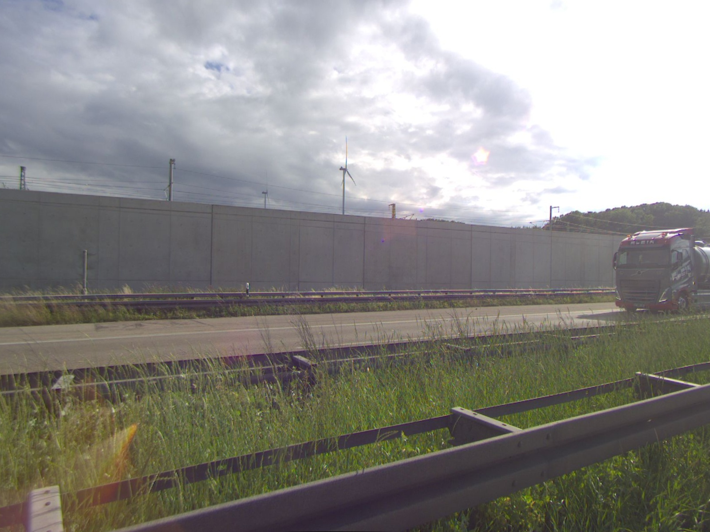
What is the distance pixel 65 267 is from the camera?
2017cm

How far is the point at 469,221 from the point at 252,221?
17639 millimetres

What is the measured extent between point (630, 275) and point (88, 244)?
26992mm

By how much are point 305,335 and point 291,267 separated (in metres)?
15.8

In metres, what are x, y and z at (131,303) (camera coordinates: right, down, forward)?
(-8.47, 1.36, 16.25)

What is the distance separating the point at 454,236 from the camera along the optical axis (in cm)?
3368

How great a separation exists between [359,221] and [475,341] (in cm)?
2376

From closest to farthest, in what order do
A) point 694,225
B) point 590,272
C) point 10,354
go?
point 10,354 → point 694,225 → point 590,272

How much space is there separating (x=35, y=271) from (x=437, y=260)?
2455 cm

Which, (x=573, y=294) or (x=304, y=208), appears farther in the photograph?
(x=573, y=294)

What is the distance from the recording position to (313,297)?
20483 mm

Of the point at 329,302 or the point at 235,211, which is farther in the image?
the point at 235,211

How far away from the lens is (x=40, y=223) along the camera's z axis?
19.6 meters

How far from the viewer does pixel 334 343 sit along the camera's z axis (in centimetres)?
971

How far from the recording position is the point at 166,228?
22.6 m

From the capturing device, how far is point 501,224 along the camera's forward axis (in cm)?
3634

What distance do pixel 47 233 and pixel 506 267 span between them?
31.8 m

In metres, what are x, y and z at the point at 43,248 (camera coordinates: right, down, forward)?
(-14.38, -0.77, 19.70)

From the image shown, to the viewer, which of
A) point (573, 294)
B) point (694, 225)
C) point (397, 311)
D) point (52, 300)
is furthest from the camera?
point (573, 294)

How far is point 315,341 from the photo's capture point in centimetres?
985

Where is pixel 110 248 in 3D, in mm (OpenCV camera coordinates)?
(-12046, -835, 21117)

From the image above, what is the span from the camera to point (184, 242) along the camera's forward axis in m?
23.0
